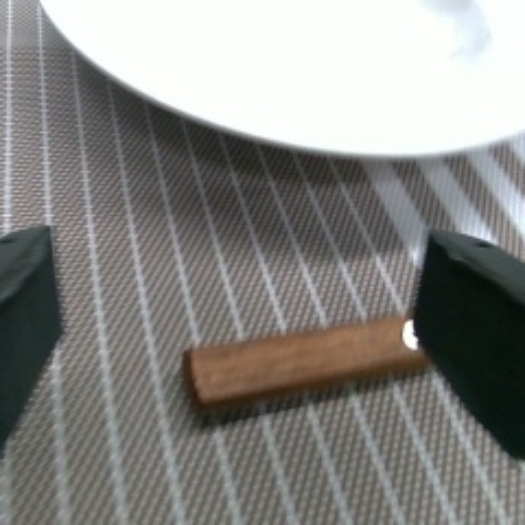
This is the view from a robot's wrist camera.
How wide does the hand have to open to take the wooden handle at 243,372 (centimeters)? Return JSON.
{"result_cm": 1.4}

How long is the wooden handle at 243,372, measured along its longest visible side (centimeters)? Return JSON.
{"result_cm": 6.0}

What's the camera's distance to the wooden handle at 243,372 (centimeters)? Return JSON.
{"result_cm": 11.9}

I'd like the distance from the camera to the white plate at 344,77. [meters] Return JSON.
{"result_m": 0.197}

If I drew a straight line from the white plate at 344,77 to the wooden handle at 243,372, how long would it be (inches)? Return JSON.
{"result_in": 5.5}

